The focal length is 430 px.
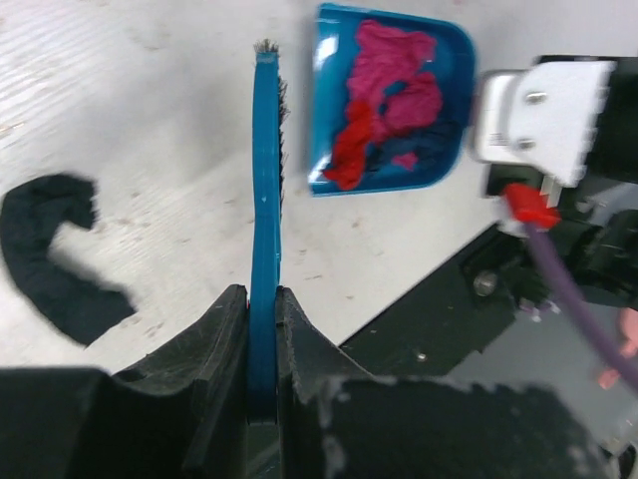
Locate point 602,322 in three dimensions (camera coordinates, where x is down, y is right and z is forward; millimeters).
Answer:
(117, 396, 640)

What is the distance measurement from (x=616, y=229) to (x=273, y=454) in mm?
375

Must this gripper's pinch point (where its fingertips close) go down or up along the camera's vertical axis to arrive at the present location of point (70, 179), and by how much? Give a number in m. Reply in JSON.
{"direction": "up", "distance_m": 0.057}

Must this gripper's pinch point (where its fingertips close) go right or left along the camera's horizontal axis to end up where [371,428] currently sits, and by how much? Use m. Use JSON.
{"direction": "right", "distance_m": 0.024}

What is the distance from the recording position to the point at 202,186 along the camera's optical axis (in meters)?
0.311

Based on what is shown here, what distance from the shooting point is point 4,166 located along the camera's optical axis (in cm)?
24.6

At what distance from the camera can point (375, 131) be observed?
1.066ft

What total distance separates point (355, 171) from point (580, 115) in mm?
161

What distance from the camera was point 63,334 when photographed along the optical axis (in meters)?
0.280

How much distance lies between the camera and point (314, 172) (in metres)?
0.338

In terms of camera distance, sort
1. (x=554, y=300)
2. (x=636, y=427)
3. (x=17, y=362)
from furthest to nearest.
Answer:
(x=636, y=427), (x=554, y=300), (x=17, y=362)

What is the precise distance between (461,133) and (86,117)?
26.4 centimetres

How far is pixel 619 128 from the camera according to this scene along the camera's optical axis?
237mm

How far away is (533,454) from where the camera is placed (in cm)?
3.1

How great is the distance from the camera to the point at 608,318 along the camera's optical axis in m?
0.644

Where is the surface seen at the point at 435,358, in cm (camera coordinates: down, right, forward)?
(13.1, 12.7, 48.7)

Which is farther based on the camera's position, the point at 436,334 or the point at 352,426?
the point at 436,334

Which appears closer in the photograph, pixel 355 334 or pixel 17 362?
pixel 17 362

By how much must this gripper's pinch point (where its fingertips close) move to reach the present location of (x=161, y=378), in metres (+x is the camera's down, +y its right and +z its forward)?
(0.004, -0.006, -0.079)

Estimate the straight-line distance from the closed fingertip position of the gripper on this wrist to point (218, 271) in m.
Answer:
0.197

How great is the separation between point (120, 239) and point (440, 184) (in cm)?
29.1

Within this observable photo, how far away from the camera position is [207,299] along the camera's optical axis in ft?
1.109

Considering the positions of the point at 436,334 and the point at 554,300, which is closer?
the point at 436,334

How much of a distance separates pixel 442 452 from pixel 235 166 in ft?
1.002

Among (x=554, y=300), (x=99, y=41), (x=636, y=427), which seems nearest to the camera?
(x=99, y=41)

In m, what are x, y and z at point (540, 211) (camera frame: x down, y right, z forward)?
(-0.012, 0.095, 0.196)

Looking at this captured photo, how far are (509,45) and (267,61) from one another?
36.7cm
